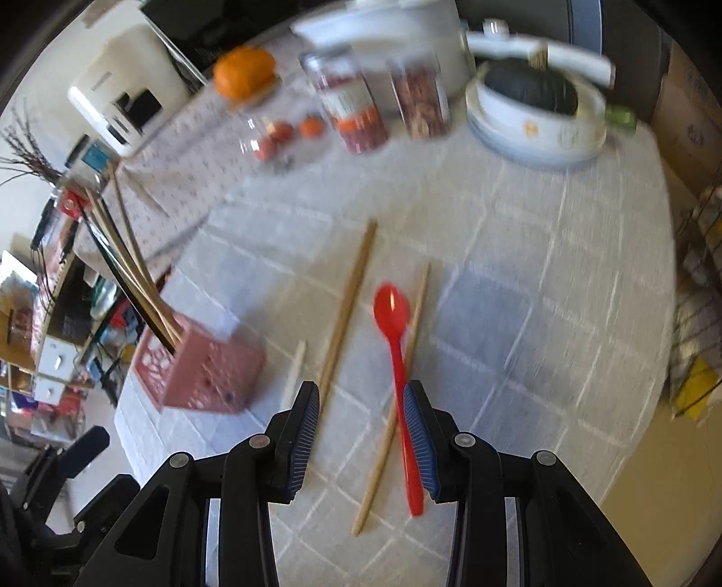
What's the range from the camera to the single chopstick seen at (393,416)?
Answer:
0.205 m
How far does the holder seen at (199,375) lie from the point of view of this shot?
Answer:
0.194 m
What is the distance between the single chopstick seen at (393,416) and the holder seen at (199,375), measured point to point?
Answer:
0.159 m
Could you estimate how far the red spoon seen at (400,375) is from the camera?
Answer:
0.210 m
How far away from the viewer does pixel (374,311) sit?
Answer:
0.233 m
